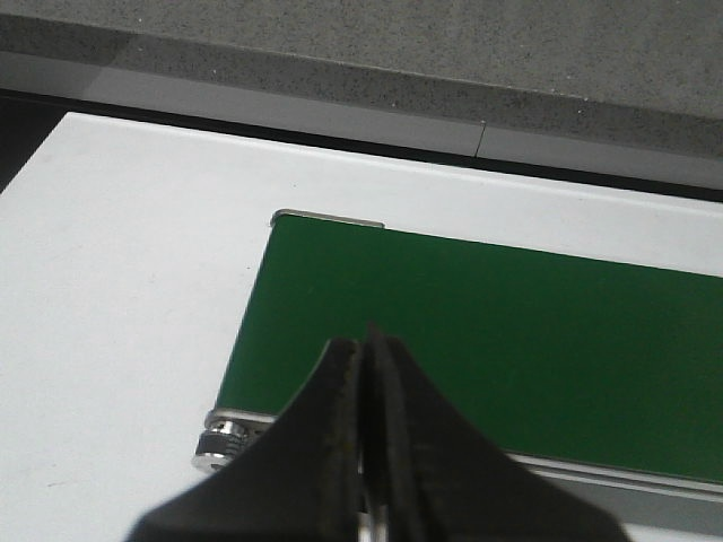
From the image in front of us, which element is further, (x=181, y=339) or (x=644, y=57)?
(x=644, y=57)

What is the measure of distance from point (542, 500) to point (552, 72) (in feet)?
1.674

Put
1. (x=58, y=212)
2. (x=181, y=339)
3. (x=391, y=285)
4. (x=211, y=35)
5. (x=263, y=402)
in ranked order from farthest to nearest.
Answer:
(x=211, y=35)
(x=58, y=212)
(x=181, y=339)
(x=391, y=285)
(x=263, y=402)

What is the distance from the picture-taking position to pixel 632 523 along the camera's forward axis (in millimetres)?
336

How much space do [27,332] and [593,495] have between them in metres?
0.380

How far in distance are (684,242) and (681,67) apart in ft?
0.561

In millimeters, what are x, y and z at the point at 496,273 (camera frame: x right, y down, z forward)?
(91, 19, 376)

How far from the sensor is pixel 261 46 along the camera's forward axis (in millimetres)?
495

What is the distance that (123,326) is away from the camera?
1.311 feet

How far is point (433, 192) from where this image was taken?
1.744 feet

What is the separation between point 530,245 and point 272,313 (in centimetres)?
26.1

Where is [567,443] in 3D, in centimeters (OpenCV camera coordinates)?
(11.0, 10.6, 29.9)

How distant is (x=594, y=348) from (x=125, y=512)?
293mm

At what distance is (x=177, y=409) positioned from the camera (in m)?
0.362

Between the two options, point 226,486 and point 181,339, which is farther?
point 181,339

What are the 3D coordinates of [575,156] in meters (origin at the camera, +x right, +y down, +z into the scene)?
(0.208, -0.088, 0.544)

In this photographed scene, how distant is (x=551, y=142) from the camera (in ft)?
1.748

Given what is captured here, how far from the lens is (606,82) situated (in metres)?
0.506

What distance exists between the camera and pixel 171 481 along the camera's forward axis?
0.333 m

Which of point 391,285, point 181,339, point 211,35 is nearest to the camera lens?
point 391,285

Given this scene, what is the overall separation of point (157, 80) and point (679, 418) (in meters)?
0.502

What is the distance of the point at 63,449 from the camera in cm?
33.9
